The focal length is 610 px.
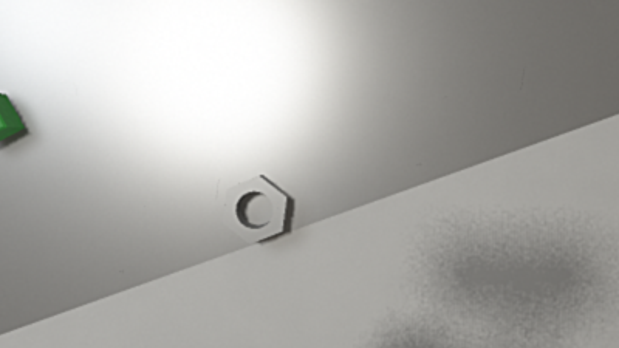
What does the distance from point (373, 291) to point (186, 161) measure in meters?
0.128

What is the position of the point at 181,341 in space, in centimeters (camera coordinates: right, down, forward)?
(-7.3, 9.6, 34.7)

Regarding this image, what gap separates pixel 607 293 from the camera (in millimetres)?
337

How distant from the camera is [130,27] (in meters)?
0.339

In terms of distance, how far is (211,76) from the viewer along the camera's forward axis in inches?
13.33

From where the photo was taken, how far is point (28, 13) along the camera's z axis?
341 millimetres

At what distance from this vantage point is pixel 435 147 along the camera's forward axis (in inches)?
13.23

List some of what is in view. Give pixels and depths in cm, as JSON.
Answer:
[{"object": "nut", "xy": [239, 218], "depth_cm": 32.8}]

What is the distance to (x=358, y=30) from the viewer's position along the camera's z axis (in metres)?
0.335

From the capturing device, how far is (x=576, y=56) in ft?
1.086

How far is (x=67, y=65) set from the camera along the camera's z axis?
34.1cm

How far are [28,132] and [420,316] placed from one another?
0.243 m

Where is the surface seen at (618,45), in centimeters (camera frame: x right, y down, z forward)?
(16.6, -6.9, 33.0)
